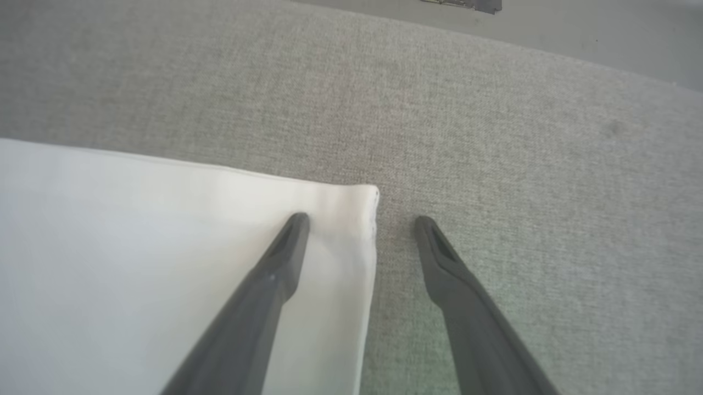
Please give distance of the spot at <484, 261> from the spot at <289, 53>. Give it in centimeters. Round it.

Approx. 14 cm

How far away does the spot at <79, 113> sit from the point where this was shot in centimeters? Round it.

Approx. 12 cm

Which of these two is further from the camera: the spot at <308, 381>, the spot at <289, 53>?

The spot at <289, 53>

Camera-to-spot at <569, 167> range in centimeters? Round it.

Approx. 13 cm

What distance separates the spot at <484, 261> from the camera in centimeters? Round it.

Approx. 12 cm

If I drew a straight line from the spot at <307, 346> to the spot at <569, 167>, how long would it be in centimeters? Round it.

Approx. 14 cm

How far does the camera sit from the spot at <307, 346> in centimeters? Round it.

Approx. 10 cm

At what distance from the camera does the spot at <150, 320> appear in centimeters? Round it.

Approx. 10 cm

